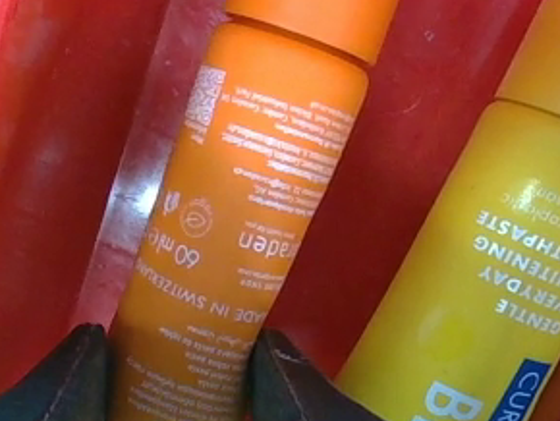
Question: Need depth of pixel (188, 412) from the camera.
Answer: 0.132 m.

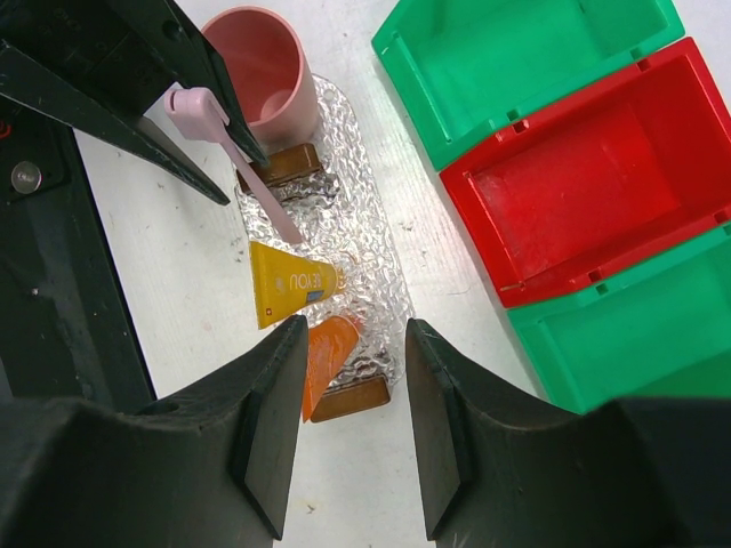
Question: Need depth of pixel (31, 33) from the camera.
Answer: 0.183 m.

